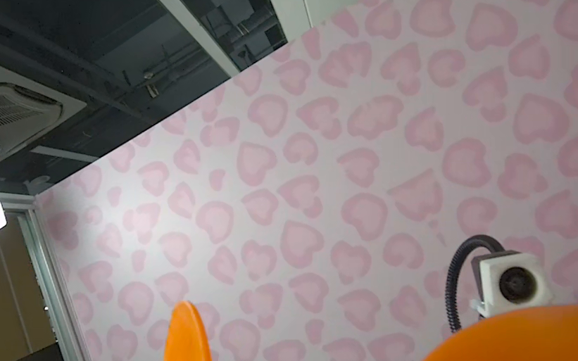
### From the camera, how far is pixel (179, 181)? I need it in meters.
0.844

### Find the real distance, not the image one, between pixel (179, 181) and pixel (444, 64). I need it in meters.
0.479

### What is the Euclidean distance between pixel (504, 39) and pixel (60, 262)? I need it in meters.
0.843

### Distance of pixel (473, 97) from the lens? I need it in meters.
0.791

### Estimate the camera's range to pixel (504, 39). I need it in meters.
0.788

### Between pixel (498, 171) and pixel (473, 97), how far is it? I need it in meters.
0.112

### So how far away from us is pixel (381, 170) in this picture? I need it in meters.
0.804

